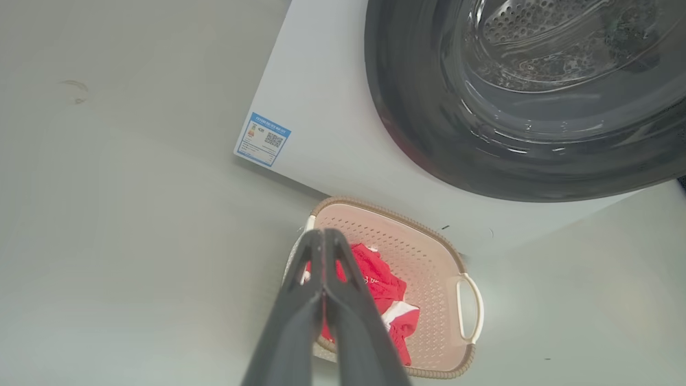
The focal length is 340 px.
What's the depth to the spot at (288, 73)? Use a full sentence.
The z-distance from the camera to the spot at (288, 73) is 46.4 cm.
Compute the depth of the spot at (463, 366) in camera coordinates. Use a full sentence.
Along the camera's viewing axis, the spot at (463, 366) is 45.4 cm out.
How far off is the spot at (9, 201) from whoever took this picture? Use a full sentence.
The spot at (9, 201) is at a depth of 42.8 cm.
